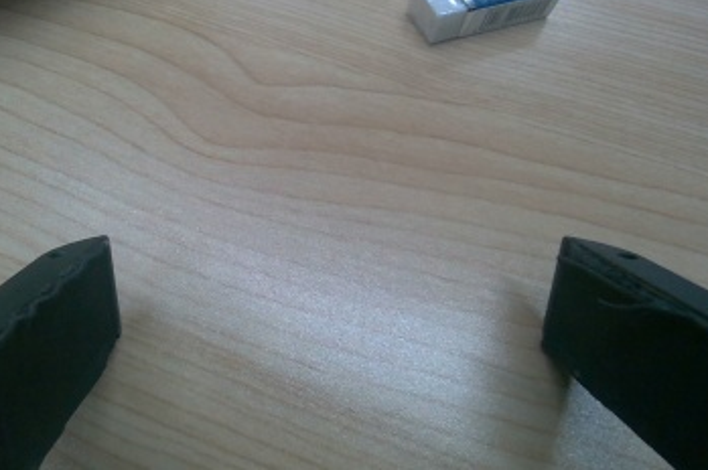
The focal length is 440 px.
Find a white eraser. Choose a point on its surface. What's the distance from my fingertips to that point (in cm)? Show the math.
Where the fingertips would meet: at (326, 252), depth ≈ 11.2 cm
White eraser: at (455, 9), depth ≈ 12.8 cm
Forward = object depth - fingertip depth = 12.8 - 11.2 = 1.6 cm
Right of the fingertips ≈ 3.9 cm
Down from the fingertips ≈ -7.0 cm
Distance = sqrt(forward^2 + right^2 + down^2) = sqrt(1.6^2 + 3.9^2 + (-7.0)^2) = 8.2 cm
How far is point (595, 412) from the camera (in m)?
0.089
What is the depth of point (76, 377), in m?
0.068
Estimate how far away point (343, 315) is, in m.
0.098
